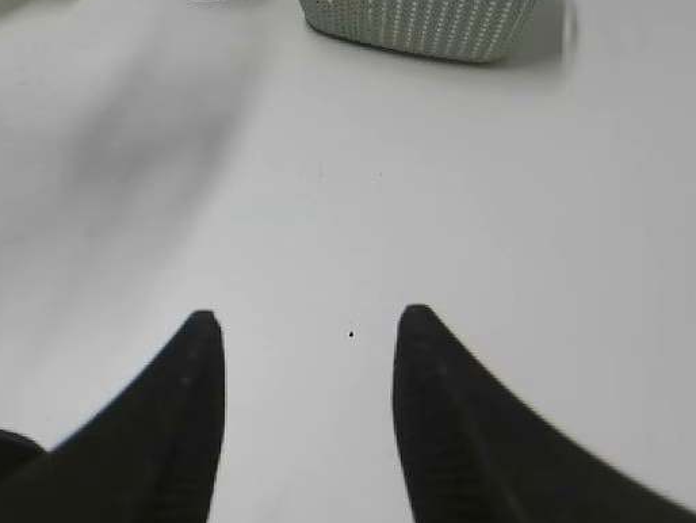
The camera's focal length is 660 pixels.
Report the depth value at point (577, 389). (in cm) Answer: 36.0
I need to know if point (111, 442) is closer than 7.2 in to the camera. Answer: yes
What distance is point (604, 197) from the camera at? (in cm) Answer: 43.7
